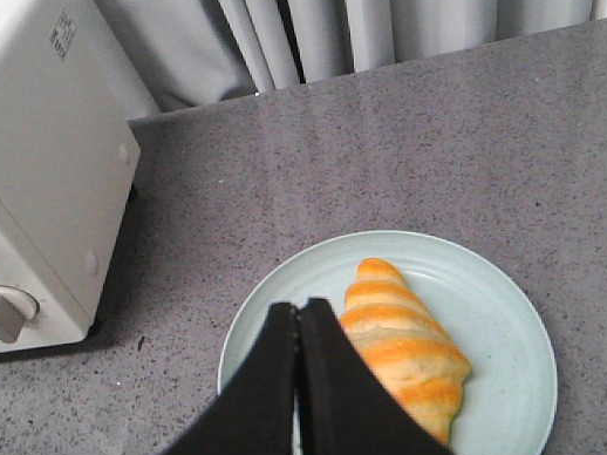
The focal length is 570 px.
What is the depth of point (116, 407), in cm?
38.9
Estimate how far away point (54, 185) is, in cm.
37.7
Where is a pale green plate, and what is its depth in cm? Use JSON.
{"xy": [502, 386], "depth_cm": 34.6}
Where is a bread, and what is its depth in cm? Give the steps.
Pixel: (404, 344)
Edges: (354, 282), (458, 413)
Size in the image = √((458 - 354)² + (413 - 282)²) = 167 px
Actual size ≈ 10.3 cm
Depth = focal length × actual size / size in the image = 570 × 10.3 / 167 = 35.2 cm
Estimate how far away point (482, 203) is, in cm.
45.8
